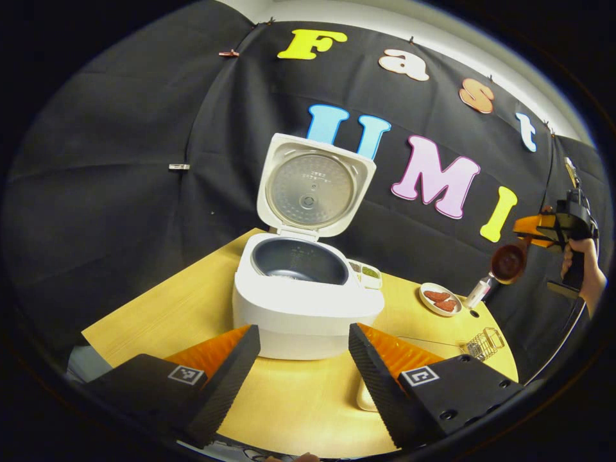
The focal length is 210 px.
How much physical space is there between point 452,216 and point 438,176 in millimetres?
204

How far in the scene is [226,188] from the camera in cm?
85.4

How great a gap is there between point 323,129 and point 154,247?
0.967m

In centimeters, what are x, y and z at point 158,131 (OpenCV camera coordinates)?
(-58.8, -45.3, 55.6)

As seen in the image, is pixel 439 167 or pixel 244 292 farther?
pixel 439 167

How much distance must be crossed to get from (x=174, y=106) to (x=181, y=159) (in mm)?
293

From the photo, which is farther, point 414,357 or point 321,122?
point 321,122

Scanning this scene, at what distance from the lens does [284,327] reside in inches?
9.49

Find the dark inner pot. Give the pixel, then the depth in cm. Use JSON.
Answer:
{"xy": [299, 261], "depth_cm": 52.9}

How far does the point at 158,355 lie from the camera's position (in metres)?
0.225

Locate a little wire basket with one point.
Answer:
(484, 343)

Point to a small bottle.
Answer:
(478, 292)

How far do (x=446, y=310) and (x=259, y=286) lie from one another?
26.75 inches

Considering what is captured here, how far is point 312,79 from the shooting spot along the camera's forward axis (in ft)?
2.179

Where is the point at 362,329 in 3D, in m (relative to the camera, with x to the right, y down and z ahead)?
(0.041, 0.081, 0.130)

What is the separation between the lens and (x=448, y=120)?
0.597 metres

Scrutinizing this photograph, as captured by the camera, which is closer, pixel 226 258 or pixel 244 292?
pixel 244 292

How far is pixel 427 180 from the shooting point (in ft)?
2.355

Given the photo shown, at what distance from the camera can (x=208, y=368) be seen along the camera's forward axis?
73 mm

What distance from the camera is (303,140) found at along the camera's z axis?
39.1 centimetres

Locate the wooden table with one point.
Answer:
(301, 398)
